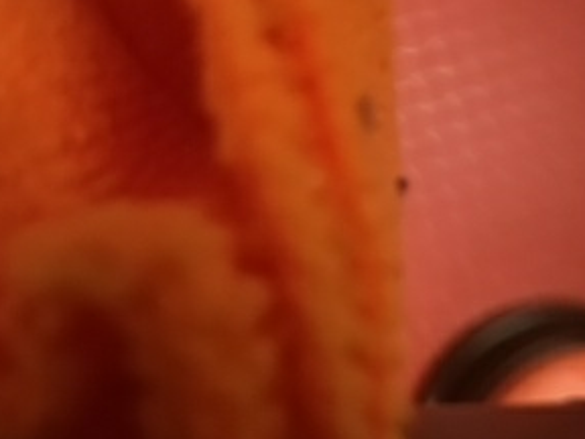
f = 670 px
Question: Need depth of the surface at column 494, row 173 from the camera.
[A] 13.3 cm [B] 18.8 cm
Answer: B

Question: The surface at column 476, row 96: less than 40 cm from camera?
[A] Yes [B] No
Answer: A

Question: So how far away from us is the surface at column 470, row 322 in this picture?
[A] 10.9 cm [B] 18.7 cm
Answer: B

Question: Is the surface at column 525, row 59 at less than 40 cm from the camera?
[A] Yes [B] No
Answer: A

